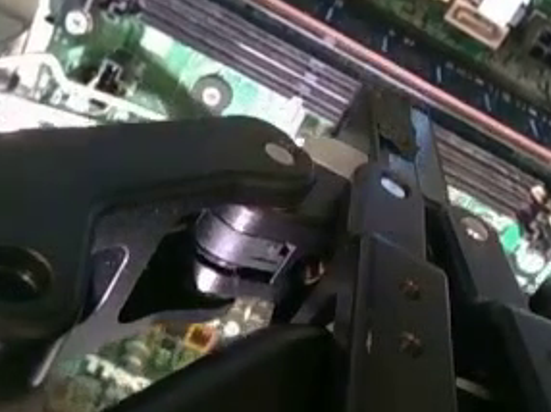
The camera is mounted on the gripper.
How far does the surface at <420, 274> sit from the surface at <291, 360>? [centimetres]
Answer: 2.3 centimetres
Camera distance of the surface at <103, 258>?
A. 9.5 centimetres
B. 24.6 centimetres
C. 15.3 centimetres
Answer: A. 9.5 centimetres
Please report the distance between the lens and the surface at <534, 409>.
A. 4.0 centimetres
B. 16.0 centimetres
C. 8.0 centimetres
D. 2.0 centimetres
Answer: C. 8.0 centimetres
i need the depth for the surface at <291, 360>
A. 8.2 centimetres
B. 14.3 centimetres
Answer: A. 8.2 centimetres
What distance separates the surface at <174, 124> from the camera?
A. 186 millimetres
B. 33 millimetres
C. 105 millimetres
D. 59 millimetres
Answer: C. 105 millimetres
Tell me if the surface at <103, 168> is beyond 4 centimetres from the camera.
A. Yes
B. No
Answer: A. Yes
